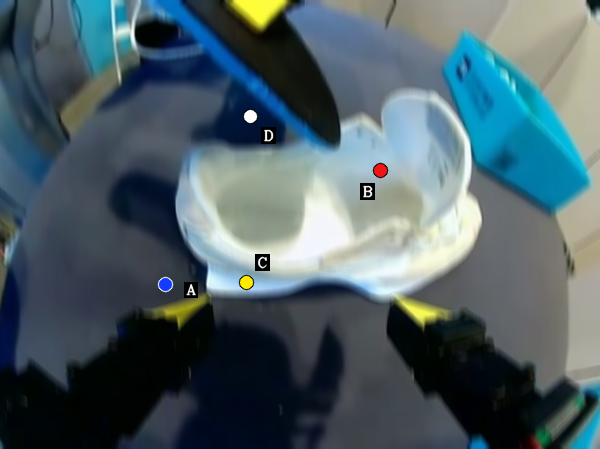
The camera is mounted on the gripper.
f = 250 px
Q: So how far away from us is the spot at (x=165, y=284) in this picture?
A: 19.3cm.
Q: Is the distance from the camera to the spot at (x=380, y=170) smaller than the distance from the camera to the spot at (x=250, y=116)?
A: Yes.
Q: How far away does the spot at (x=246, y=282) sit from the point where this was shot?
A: 19.1cm.
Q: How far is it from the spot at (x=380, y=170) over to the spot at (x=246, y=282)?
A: 13.4cm.
